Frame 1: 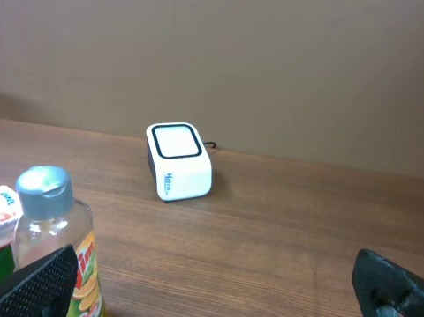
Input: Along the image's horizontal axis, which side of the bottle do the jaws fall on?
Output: right
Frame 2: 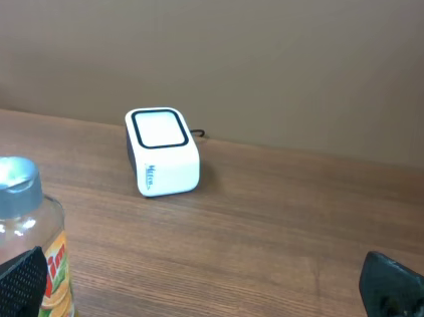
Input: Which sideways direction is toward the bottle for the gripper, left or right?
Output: left
